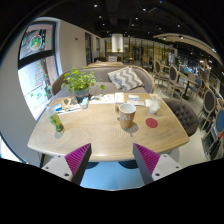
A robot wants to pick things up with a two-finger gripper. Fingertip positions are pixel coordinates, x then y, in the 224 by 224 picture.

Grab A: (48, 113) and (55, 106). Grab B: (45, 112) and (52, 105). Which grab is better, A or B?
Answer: B

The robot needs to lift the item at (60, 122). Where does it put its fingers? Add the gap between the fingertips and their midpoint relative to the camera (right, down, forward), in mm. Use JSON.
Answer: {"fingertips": [[44, 112], [54, 104]], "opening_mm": 73, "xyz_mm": [-339, -18, 380]}

